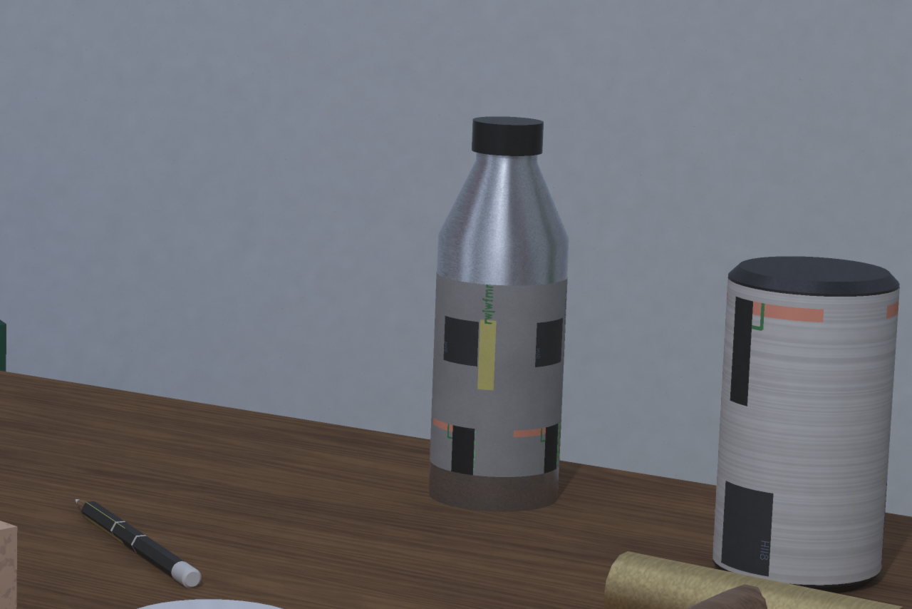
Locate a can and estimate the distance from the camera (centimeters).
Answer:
(806,421), 108.5 centimeters

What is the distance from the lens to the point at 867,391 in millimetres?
1089

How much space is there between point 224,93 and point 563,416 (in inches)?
23.98

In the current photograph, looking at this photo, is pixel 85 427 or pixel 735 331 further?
pixel 85 427

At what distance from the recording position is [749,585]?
1.017 meters

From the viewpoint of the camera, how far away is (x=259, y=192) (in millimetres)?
3721

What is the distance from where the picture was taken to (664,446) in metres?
3.748

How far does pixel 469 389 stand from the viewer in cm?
120.3

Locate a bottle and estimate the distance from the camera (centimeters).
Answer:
(499, 329), 119.5 centimeters

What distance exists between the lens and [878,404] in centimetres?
109.5

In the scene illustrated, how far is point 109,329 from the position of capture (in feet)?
12.354

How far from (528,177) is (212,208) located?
2.554m

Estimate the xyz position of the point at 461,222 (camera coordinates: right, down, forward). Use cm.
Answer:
(0.2, -3.4, 119.9)

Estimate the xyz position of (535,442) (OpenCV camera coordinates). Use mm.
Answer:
(34, 58, 1210)

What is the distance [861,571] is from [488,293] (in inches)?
7.86

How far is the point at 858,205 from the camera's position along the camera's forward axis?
367.7cm

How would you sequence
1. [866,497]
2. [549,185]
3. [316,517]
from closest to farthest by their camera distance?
[866,497] → [316,517] → [549,185]

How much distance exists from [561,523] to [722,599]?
0.661 ft

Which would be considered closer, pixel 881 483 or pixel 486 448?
pixel 881 483
